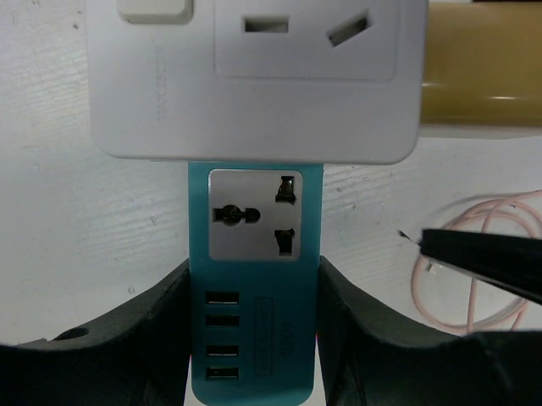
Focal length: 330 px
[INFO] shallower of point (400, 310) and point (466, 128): point (466, 128)
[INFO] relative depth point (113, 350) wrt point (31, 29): -9.1 centimeters
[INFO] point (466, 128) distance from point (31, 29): 18.9 centimeters
